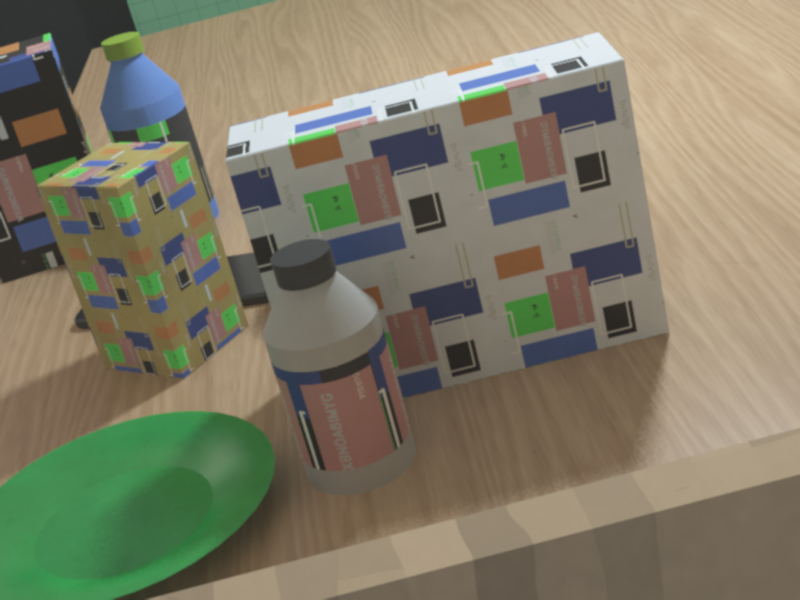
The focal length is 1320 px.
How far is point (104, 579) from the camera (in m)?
0.642
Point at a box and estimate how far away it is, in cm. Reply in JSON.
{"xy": [470, 209], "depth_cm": 69.8}
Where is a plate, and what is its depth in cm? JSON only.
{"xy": [129, 505], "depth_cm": 70.3}
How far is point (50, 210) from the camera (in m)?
0.817
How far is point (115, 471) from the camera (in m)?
0.736
